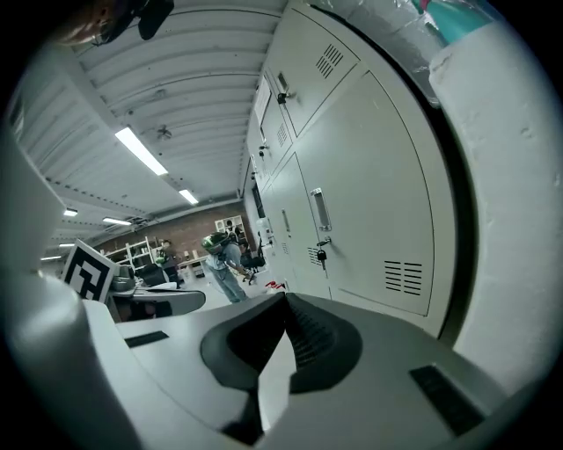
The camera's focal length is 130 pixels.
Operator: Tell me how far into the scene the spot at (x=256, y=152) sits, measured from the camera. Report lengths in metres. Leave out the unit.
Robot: 0.798
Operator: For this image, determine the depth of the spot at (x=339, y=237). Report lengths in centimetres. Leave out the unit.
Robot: 31.1
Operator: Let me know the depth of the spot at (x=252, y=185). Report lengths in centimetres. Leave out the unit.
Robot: 472.2
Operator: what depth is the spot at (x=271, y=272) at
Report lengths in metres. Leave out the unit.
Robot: 2.303
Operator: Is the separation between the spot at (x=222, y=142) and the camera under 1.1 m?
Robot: No
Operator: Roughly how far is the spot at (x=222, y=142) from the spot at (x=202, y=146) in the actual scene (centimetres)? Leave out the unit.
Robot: 38.6
